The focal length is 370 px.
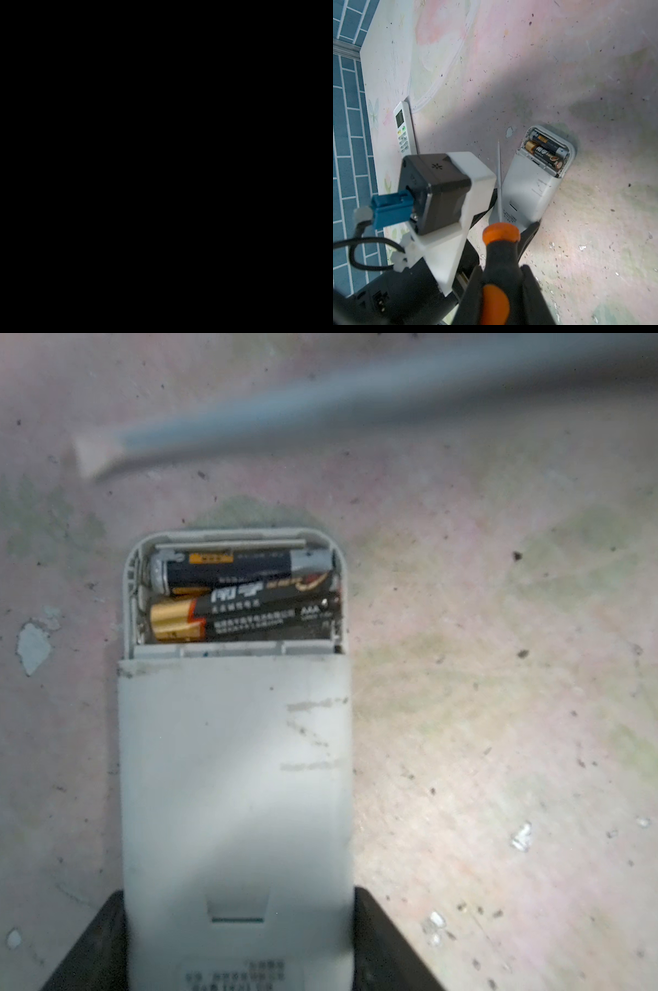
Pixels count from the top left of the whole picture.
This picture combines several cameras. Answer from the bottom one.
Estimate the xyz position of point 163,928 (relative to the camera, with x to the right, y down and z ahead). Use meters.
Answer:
(-0.034, 0.052, 0.068)

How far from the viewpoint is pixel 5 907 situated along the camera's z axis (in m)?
0.074

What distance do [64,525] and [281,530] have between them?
0.184 ft

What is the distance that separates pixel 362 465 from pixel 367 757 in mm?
70

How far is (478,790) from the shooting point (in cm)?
10.4

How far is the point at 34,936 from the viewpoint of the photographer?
7.5cm

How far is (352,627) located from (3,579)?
9.2 cm

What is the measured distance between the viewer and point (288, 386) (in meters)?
0.100

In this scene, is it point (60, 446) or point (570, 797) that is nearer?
point (60, 446)

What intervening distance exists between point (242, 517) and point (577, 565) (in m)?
0.085

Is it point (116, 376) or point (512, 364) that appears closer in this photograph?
point (116, 376)

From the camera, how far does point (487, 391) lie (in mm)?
111

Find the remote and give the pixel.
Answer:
(235, 788)

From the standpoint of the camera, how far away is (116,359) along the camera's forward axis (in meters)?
0.090

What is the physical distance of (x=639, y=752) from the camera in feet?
0.372

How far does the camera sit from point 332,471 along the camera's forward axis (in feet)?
0.331

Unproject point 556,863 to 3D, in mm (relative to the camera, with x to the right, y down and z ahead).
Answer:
(55, 48, 107)
